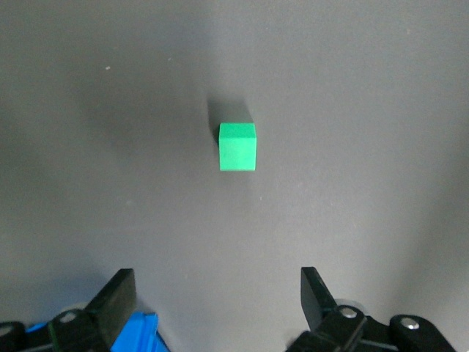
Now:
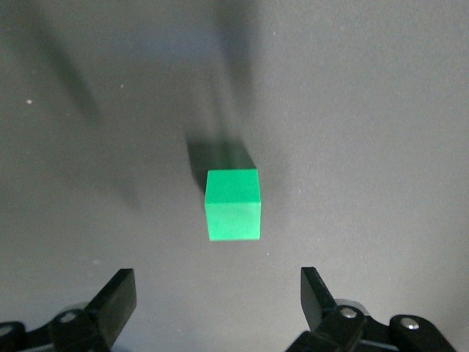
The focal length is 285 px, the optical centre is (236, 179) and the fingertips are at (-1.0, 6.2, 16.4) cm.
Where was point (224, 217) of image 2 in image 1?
[231, 149]
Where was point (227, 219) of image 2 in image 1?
[233, 151]
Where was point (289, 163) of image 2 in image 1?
[276, 118]
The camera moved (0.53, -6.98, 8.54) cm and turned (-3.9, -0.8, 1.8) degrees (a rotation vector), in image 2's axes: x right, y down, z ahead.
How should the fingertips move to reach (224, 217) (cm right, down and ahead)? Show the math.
Same point in image 1: (231, 149)
Lens distortion: small
Without the rotation = (231, 149) rotated by (3.9, 0.8, -1.8) degrees = (234, 129)
Disparity in y = 129 - 217 = -88 px
Pixels from centre = 129 - 179 = -50 px
Depth = (focal length × move down - pixels from centre × move ahead) / disparity = (285 × (-6.98) - (-50) × 8.54) / (-88) = (-1989.3 - (-427)) / (-88) = -1562.3 / (-88) = 17.8 cm
Right of the camera = (x - centre x) × depth / focal length = (224 - 236) × 17.8 / 285 = -0.7 cm
Down from the camera = (y - centre y) × depth / focal length = (217 - 179) × 17.8 / 285 = 2.4 cm
From the fingertips = (right, down, depth) - fingertips = (-0.7, 2.4, 17.8) - (-1.0, 6.2, 16.4) = (0.3, -3.8, 1.4) cm
If I closed now, would that point be between the fingertips? no
